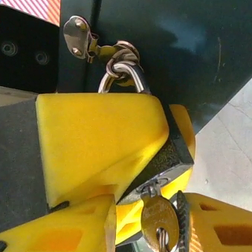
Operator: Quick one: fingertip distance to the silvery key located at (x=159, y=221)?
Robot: 6 mm, roughly.
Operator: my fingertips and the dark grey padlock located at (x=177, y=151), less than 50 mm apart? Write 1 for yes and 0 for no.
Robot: 1
